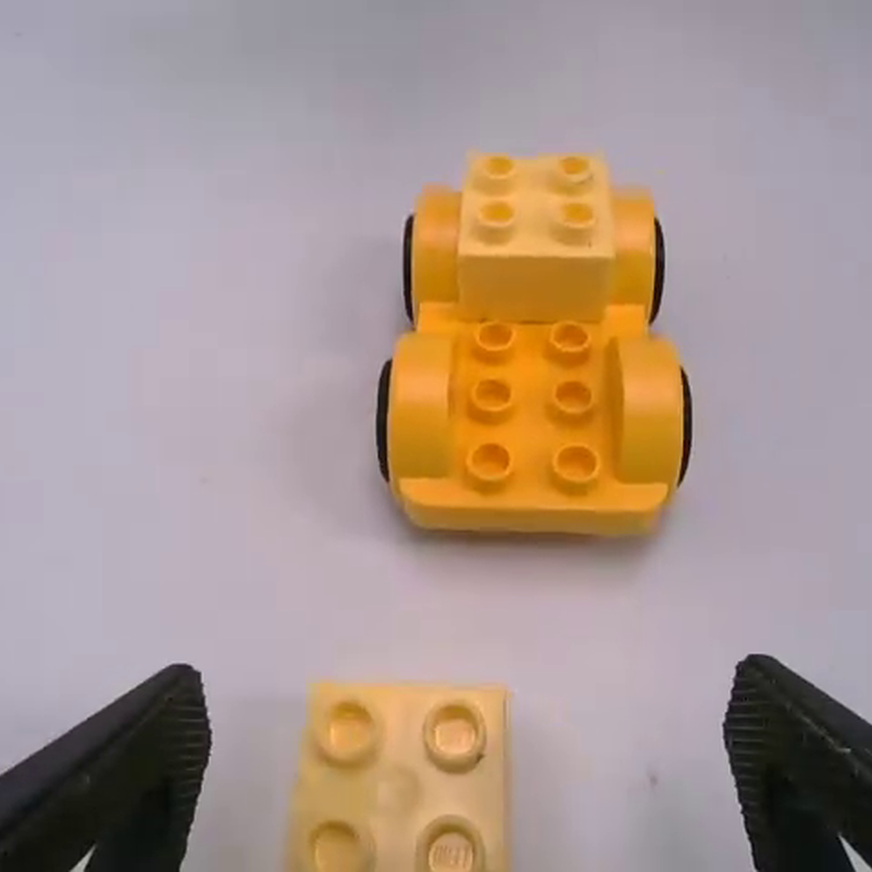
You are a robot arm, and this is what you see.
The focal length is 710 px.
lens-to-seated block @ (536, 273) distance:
146 mm
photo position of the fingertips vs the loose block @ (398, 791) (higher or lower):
higher
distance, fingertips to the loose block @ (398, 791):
20 mm
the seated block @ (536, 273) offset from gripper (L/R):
right 14 mm
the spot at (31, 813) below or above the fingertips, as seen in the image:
below
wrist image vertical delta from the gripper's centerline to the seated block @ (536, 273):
up 40 mm
